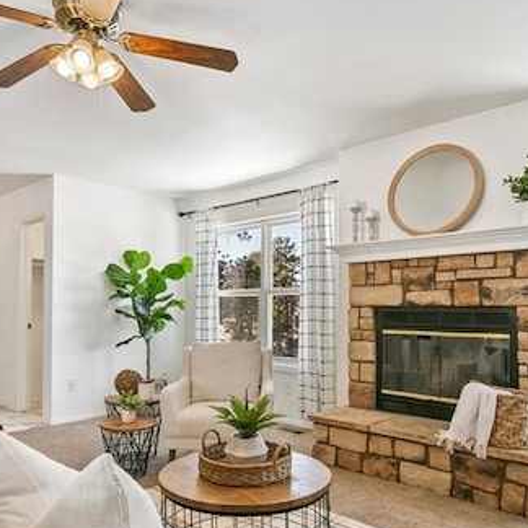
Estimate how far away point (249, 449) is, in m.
2.06
